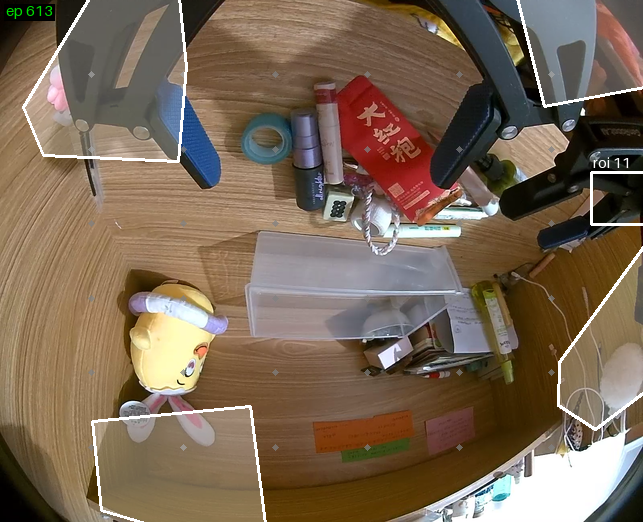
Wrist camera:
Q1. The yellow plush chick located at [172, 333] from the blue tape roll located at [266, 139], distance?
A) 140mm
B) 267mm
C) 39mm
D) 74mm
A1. B) 267mm

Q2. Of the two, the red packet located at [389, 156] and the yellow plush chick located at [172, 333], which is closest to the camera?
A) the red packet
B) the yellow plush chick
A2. A) the red packet

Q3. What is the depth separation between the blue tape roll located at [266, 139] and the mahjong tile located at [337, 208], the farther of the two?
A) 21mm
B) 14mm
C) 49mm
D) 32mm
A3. C) 49mm

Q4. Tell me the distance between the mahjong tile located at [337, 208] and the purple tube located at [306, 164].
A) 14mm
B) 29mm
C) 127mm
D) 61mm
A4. D) 61mm

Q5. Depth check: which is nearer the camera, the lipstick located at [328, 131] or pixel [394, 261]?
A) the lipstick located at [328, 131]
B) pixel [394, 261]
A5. A) the lipstick located at [328, 131]

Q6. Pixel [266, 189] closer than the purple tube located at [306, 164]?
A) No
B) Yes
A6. A) No

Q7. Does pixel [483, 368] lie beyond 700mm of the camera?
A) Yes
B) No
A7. B) No

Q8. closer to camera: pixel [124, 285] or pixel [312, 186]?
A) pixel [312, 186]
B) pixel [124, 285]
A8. A) pixel [312, 186]

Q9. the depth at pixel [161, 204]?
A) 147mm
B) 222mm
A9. B) 222mm

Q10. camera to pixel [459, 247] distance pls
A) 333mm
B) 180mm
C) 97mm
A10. A) 333mm

